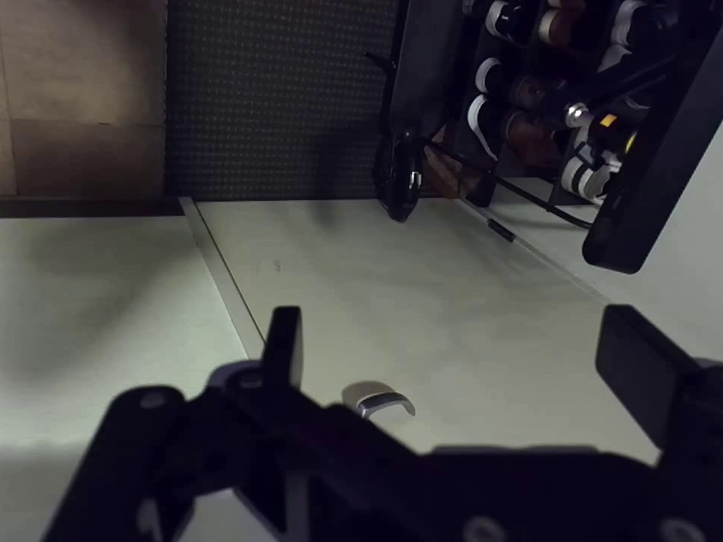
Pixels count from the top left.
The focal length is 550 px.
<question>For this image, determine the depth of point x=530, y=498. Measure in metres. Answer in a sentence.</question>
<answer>Its depth is about 0.09 m.</answer>
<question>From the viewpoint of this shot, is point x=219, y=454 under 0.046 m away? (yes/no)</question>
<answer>No.</answer>
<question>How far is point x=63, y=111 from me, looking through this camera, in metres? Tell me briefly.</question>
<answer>Looks like 1.31 m.</answer>
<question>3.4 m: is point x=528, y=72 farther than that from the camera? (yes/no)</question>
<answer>No.</answer>
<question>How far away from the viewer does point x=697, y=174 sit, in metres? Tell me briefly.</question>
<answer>Roughly 1.31 m from the viewpoint.</answer>
